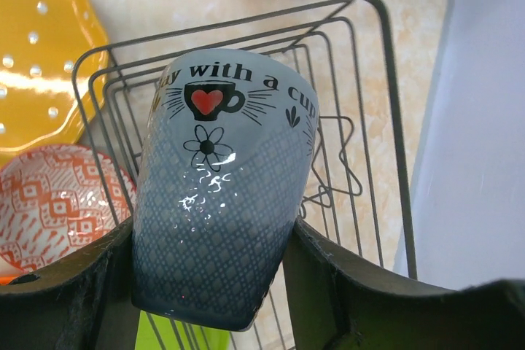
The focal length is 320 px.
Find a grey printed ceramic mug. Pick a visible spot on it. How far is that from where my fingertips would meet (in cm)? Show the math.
Where the fingertips would meet: pixel (216, 220), depth ≈ 14.9 cm
Grey printed ceramic mug: pixel (230, 138), depth ≈ 9.6 cm
Ahead = object depth - fingertip depth = 9.6 - 14.9 = -5.3 cm
Right of the fingertips ≈ 0.6 cm
Down from the fingertips ≈ -3.2 cm
Total distance = sqrt(ahead^2 + right^2 + down^2) = sqrt((-5.3)^2 + 0.6^2 + (-3.2)^2) = 6.2 cm
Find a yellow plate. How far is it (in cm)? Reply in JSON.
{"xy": [0, 47], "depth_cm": 26.1}
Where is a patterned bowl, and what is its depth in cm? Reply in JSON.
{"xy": [47, 215], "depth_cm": 29.4}
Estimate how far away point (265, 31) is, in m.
0.34
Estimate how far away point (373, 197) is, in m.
0.43
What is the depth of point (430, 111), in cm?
45.1
